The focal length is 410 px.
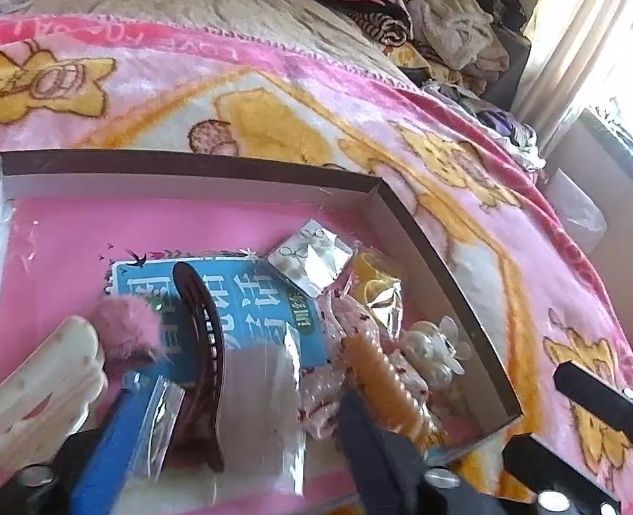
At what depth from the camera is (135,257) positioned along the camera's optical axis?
227 mm

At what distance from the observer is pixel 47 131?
0.276 m

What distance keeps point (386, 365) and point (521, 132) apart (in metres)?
1.544

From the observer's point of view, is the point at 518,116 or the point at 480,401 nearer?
the point at 480,401

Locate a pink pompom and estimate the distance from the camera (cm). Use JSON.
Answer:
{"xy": [131, 334], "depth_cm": 15.7}

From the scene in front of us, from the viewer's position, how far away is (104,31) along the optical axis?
0.447m

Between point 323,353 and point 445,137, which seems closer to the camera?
point 323,353

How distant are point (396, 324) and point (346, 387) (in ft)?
0.266

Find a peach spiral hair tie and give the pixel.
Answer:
(383, 387)

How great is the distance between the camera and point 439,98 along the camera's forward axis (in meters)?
1.413

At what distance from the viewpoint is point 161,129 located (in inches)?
13.11

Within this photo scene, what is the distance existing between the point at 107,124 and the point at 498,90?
1.829 metres

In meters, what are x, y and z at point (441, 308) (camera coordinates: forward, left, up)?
(0.290, -0.093, -0.035)

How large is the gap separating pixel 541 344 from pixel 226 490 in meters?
0.331

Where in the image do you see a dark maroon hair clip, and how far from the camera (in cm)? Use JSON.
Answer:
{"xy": [200, 354], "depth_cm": 18.5}

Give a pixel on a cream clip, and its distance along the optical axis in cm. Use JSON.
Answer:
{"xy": [39, 387], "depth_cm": 11.9}

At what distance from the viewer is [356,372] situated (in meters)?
0.201

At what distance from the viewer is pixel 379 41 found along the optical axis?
1.427 metres

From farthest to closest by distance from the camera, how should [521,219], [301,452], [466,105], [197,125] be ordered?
[466,105] → [521,219] → [197,125] → [301,452]

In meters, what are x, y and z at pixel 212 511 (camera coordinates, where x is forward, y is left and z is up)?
(0.147, 0.041, -0.109)

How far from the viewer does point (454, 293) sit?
0.929 feet
